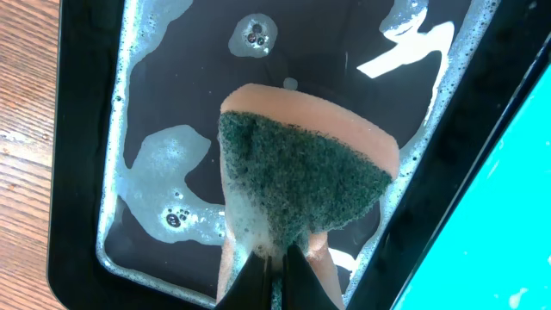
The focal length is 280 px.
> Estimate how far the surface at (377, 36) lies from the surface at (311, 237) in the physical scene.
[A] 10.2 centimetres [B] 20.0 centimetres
[A]
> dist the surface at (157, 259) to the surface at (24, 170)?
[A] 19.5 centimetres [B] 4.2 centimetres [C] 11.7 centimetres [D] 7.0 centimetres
[C]
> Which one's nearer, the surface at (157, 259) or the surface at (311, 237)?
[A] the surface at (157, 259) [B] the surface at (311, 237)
[B]
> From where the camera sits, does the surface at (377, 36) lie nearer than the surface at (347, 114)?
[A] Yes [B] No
[B]
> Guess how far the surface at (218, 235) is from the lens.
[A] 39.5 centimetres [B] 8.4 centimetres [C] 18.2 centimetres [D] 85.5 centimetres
[C]
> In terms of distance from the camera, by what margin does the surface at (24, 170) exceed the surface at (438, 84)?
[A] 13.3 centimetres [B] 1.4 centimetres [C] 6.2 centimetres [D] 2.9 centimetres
[C]
